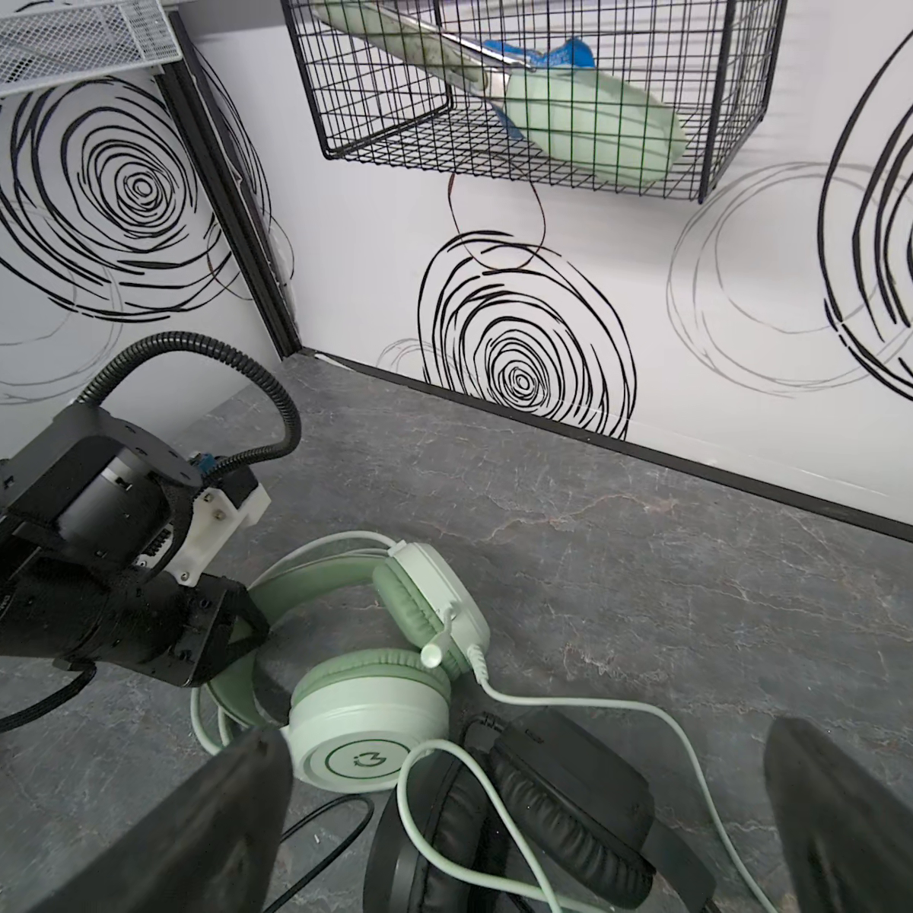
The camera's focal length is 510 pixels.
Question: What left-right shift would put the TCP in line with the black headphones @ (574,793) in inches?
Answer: right 1.1 inches

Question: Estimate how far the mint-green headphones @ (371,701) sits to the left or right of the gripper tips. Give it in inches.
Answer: left 3.2 inches

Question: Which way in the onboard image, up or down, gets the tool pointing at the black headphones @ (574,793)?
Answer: down

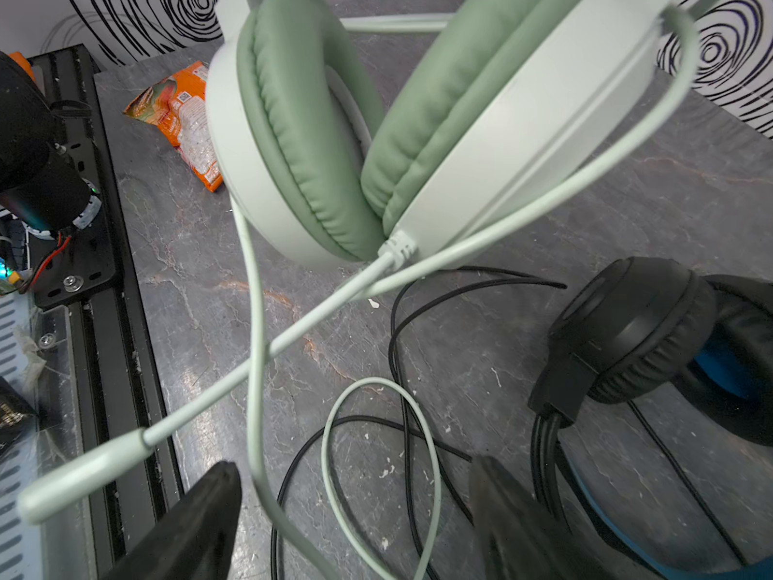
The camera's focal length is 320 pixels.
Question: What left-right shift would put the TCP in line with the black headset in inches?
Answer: right 9.1 inches

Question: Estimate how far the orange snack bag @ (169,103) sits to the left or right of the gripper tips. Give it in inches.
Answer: left 7.7 inches

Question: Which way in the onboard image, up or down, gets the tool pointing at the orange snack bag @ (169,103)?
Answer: up

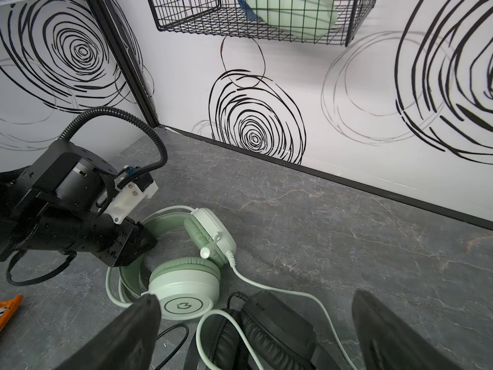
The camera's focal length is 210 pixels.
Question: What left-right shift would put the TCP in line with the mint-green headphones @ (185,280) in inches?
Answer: left 3.3 inches

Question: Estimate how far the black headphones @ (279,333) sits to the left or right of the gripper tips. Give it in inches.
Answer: right 1.1 inches

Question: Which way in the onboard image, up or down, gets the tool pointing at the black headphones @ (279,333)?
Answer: down

